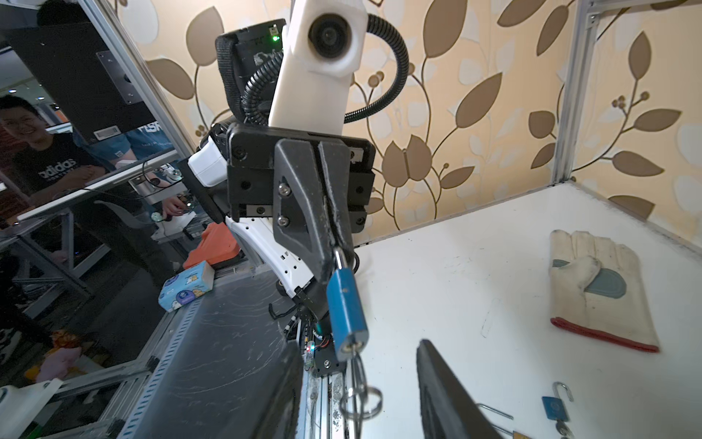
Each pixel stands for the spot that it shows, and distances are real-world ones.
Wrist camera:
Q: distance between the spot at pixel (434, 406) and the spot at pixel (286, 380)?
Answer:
roughly 0.044 m
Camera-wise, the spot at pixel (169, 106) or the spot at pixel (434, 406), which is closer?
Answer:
the spot at pixel (434, 406)
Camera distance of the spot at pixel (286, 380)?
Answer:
roughly 0.074 m
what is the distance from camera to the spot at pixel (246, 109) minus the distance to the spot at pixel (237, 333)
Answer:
roughly -0.442 m
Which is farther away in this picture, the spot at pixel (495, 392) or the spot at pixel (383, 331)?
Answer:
the spot at pixel (383, 331)
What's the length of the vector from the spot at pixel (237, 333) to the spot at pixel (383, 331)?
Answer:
roughly 0.382 m
